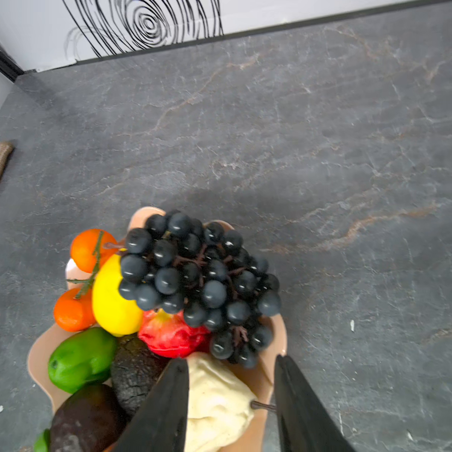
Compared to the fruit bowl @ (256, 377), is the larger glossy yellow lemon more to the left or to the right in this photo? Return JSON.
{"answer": "left"}
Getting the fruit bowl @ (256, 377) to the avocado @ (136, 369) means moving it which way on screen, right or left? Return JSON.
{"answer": "left"}
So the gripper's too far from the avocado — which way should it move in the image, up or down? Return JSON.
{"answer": "down"}
